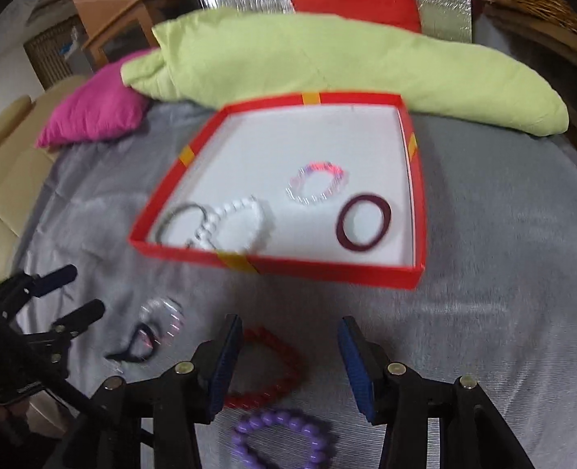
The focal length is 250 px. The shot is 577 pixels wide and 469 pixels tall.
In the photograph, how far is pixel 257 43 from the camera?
1.029 ft

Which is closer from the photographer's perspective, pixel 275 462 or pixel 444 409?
pixel 444 409

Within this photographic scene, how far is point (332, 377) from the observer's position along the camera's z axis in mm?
135

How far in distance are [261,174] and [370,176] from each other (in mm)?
112

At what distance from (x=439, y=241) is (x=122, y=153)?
2.121ft

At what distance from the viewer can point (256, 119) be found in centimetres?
35.2

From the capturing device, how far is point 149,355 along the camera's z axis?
16.9 cm

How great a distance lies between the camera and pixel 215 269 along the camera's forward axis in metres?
0.205

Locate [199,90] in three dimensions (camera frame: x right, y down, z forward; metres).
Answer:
(-0.157, -0.263, 0.377)

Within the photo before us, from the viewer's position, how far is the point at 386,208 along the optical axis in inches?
7.47

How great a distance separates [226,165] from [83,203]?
1.179 feet

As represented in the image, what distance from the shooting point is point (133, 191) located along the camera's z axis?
1.095ft

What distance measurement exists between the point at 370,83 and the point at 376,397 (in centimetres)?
37.1

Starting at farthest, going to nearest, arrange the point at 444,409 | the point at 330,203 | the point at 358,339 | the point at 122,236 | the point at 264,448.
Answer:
the point at 122,236 > the point at 330,203 > the point at 264,448 > the point at 358,339 > the point at 444,409

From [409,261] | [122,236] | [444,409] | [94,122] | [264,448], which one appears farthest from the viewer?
[94,122]

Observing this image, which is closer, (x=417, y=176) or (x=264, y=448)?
(x=264, y=448)

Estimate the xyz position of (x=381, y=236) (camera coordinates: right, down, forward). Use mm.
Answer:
(69, 1, 178)

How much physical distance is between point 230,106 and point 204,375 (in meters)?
0.389

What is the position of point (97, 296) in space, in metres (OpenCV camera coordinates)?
(-0.223, 0.067, 0.222)

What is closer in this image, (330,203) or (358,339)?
(358,339)

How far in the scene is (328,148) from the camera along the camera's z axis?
0.264 m

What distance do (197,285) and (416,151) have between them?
224mm

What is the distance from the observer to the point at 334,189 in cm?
22.2
